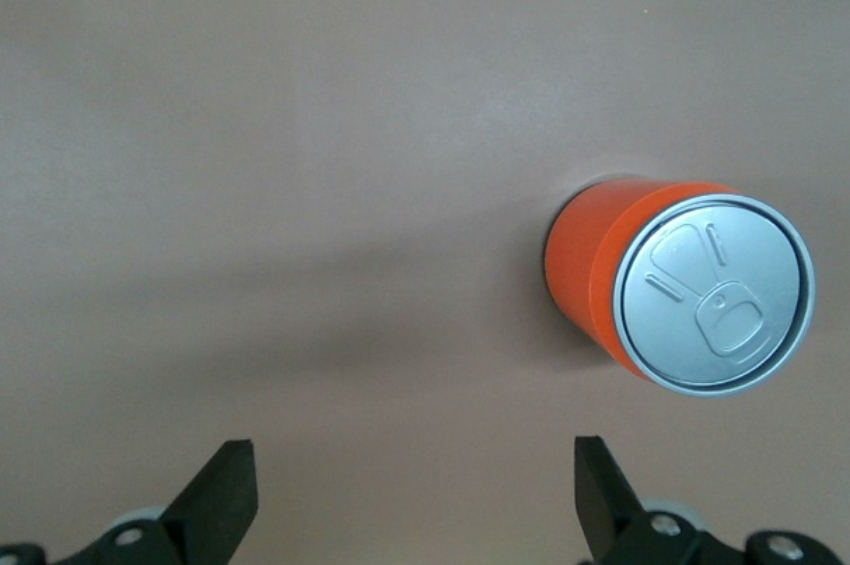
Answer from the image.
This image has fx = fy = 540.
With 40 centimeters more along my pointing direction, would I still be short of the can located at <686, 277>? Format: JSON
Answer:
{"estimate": false}
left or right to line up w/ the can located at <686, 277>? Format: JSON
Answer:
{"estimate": "right"}
